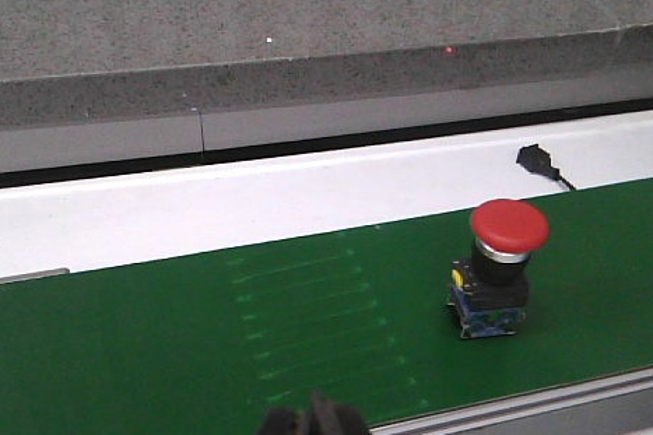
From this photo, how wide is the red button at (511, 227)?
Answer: 3.7 cm.
